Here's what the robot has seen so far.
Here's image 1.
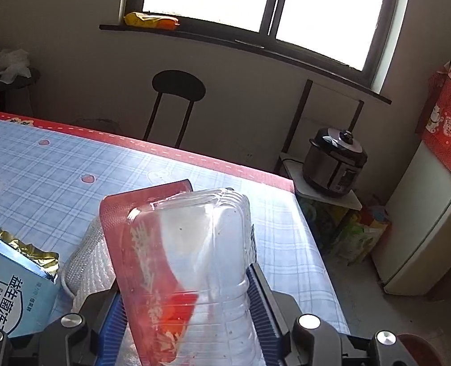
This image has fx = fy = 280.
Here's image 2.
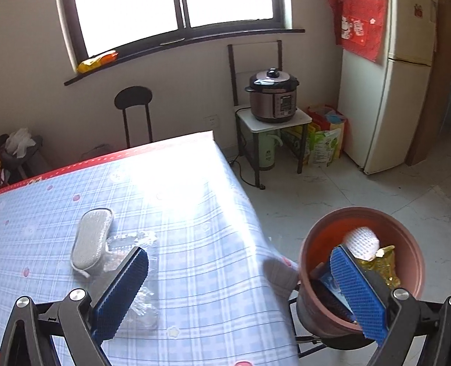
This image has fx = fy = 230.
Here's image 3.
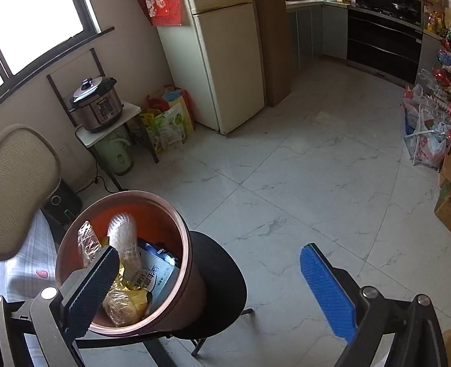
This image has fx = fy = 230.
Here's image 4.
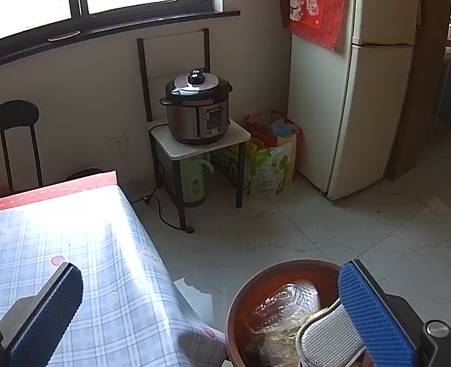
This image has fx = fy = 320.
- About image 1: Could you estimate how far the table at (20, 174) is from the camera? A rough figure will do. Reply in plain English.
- Roughly 404 millimetres.
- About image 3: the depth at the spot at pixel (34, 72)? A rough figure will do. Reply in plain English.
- About 855 millimetres.
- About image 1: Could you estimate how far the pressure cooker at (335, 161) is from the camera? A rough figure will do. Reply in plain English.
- It's 1128 millimetres away.
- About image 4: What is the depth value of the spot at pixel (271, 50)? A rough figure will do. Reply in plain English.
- Roughly 1671 millimetres.
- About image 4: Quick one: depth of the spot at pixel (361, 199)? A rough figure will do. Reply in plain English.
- 1700 millimetres, roughly.
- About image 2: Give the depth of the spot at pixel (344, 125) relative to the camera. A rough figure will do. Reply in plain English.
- That's 1435 millimetres.
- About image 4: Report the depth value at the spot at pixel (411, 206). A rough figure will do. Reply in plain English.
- 1644 millimetres, roughly.
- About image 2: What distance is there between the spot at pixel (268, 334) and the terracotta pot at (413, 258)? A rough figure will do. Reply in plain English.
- roughly 329 millimetres
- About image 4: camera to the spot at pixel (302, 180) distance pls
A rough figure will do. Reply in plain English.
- 1844 millimetres.
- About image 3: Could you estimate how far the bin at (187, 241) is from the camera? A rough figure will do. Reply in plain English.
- The bin at (187, 241) sits about 310 millimetres away.
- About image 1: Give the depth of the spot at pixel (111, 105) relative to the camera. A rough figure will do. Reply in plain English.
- Somewhere near 1297 millimetres.
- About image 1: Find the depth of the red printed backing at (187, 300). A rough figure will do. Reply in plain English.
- Its depth is about 96 millimetres.
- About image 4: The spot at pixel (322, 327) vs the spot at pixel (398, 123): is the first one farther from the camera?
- No
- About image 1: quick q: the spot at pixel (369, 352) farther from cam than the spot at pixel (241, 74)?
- No
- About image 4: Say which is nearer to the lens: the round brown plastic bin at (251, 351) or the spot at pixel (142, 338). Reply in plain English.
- Going with the spot at pixel (142, 338).
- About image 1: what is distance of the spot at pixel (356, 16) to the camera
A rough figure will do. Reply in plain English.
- 1230 millimetres.
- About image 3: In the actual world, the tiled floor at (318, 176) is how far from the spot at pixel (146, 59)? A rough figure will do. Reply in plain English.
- I'd say 1423 millimetres.
